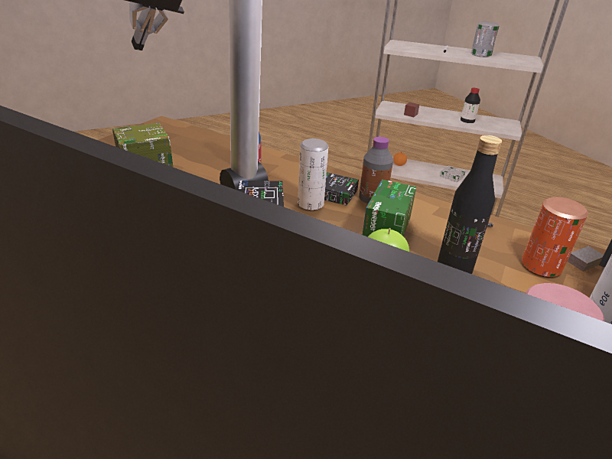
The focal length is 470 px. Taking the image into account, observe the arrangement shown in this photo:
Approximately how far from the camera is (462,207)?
70.6 centimetres

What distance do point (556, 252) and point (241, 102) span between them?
54.7 cm

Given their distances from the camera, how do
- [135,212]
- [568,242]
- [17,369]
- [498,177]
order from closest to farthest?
1. [135,212]
2. [17,369]
3. [568,242]
4. [498,177]

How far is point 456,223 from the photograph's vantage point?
0.725 m

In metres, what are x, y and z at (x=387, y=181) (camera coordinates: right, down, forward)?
(0.155, -0.091, 0.884)

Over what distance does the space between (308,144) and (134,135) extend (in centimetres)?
31.2

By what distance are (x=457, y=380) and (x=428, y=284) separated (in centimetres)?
6.1

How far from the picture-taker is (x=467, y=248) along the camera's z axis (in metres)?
0.735

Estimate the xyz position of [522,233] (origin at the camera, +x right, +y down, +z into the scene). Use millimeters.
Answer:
(413, 8, 890)

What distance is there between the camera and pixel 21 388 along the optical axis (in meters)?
0.729

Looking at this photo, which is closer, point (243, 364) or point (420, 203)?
point (243, 364)

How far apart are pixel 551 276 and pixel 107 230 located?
0.700 metres

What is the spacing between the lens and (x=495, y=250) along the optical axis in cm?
83.9

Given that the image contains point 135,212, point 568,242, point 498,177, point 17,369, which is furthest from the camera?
point 498,177

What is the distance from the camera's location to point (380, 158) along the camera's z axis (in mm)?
905

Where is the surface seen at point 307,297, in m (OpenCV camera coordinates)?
(0.001, 0.041, 0.282)

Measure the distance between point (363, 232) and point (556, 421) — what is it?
60.7 cm

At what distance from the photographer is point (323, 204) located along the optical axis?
946mm

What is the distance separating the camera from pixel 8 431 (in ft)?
3.082

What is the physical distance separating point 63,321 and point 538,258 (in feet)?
2.293

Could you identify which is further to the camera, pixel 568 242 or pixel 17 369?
pixel 568 242

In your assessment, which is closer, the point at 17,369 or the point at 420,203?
the point at 17,369

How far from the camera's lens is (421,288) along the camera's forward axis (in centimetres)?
23.4
